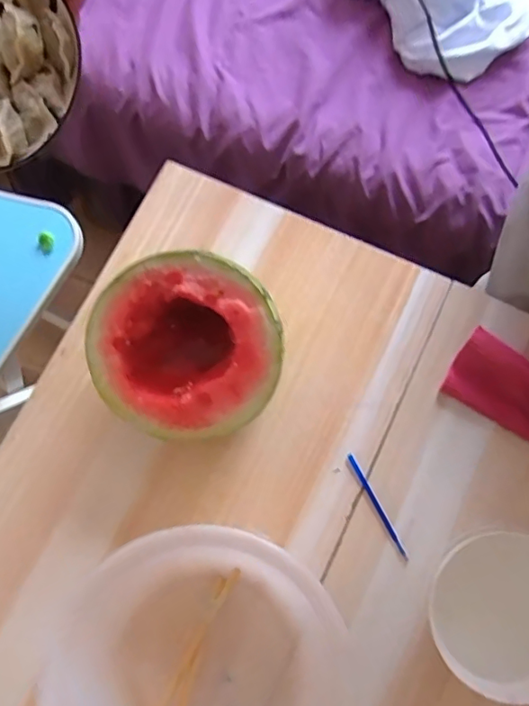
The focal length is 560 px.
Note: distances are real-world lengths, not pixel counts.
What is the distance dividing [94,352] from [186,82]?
44.4cm

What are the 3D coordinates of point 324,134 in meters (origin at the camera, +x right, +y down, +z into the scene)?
(0.076, -0.277, 0.698)

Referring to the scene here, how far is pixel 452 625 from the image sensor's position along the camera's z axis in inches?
17.88

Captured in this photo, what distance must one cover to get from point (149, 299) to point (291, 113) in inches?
14.84

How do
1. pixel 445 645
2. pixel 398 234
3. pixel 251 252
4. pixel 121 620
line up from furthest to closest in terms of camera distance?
pixel 398 234 > pixel 251 252 > pixel 121 620 > pixel 445 645

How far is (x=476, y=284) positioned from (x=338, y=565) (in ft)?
1.229

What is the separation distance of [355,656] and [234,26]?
0.763m

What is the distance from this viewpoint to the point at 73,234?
2.065ft

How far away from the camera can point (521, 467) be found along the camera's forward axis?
0.543 m

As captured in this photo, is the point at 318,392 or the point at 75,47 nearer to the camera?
the point at 75,47

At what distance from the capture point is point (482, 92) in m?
0.712

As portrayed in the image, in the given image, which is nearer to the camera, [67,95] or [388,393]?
[67,95]

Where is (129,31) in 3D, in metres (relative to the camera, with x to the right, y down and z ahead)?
(-0.184, -0.438, 0.754)

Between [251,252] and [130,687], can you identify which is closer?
[130,687]

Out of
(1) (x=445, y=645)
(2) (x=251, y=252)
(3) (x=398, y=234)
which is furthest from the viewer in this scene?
(3) (x=398, y=234)

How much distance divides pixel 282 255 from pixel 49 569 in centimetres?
38.7

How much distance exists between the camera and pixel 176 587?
1.738 ft

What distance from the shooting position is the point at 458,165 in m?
0.688

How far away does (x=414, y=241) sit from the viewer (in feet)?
2.365

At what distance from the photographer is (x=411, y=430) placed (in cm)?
55.1

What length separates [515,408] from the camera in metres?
0.549

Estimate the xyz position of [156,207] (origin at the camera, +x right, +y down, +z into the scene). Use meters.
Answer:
(-0.121, -0.163, 0.624)

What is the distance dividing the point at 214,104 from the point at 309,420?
43.7cm
